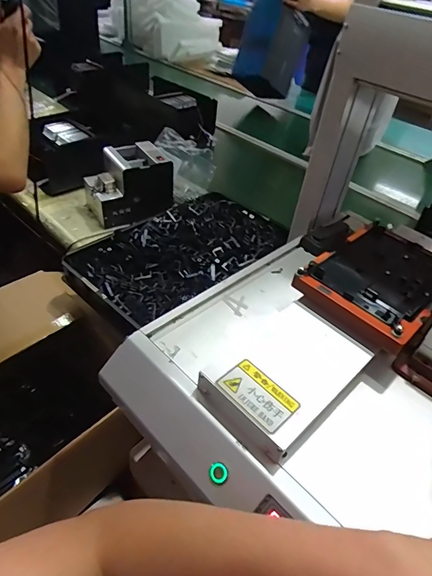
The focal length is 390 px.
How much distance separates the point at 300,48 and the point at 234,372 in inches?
63.97

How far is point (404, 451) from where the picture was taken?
0.426m

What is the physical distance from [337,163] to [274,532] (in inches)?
21.96

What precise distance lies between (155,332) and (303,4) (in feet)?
5.248

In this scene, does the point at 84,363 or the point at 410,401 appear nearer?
the point at 410,401

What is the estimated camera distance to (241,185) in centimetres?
177.0

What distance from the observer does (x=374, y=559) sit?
25.3 cm

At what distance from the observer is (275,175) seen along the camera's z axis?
69.64 inches

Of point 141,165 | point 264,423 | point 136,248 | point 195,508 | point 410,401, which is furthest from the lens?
point 141,165

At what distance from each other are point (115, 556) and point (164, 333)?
10.55 inches

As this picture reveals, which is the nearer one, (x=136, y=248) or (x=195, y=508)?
(x=195, y=508)

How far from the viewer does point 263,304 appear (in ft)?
1.856

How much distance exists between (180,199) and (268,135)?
3.479 ft

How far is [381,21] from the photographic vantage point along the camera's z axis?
19.50 inches

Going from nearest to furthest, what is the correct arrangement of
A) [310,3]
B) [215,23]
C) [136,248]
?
[136,248], [310,3], [215,23]

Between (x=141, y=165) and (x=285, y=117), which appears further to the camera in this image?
(x=285, y=117)

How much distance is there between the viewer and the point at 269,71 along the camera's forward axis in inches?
63.89

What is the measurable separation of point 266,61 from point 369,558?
176.6 cm

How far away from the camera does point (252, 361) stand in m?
0.470

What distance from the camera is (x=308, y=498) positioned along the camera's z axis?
39.0 centimetres

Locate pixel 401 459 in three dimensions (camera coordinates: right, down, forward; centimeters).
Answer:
(20.1, 18.5, 42.0)

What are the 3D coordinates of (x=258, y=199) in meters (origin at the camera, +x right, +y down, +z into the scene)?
(0.196, -0.412, 1.803)

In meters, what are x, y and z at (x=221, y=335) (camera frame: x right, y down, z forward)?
(0.008, 0.062, 0.512)
